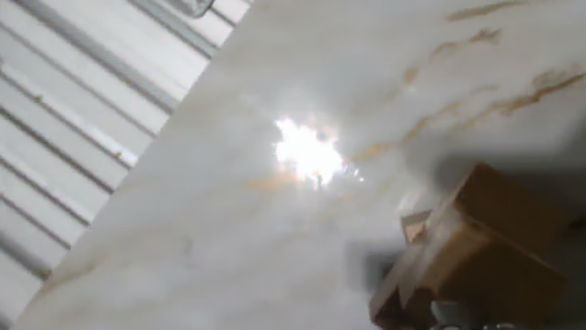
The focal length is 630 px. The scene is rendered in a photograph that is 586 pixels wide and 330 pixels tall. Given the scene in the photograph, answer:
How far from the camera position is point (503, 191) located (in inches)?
11.72

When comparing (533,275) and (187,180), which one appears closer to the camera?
(533,275)

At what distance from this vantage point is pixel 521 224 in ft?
0.975

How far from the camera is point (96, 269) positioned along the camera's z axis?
420mm

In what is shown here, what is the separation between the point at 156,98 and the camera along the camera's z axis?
1.369 ft

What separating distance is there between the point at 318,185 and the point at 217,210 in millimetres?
67

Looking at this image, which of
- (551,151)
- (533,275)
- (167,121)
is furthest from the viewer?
(167,121)

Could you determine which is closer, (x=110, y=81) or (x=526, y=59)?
(x=526, y=59)

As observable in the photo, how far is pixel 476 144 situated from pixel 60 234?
0.904ft

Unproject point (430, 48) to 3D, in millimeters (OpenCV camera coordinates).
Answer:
(88, -75, 396)

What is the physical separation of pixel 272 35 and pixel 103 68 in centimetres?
11.1

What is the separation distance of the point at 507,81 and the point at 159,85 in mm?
223

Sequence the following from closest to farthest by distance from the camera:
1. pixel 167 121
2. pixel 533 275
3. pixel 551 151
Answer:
1. pixel 533 275
2. pixel 551 151
3. pixel 167 121

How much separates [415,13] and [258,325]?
22.4cm

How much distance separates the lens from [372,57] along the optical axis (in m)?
0.400

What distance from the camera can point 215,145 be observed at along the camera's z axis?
0.411m

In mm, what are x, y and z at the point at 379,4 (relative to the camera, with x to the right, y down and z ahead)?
(55, -102, 400)

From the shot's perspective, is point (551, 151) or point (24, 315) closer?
point (551, 151)

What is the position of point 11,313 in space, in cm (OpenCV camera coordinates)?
(-18.2, 9.7, 42.8)

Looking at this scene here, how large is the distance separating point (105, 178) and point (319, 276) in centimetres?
15.3

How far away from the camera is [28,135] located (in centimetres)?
42.8

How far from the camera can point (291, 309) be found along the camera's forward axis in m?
0.406

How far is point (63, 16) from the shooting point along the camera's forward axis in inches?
16.66
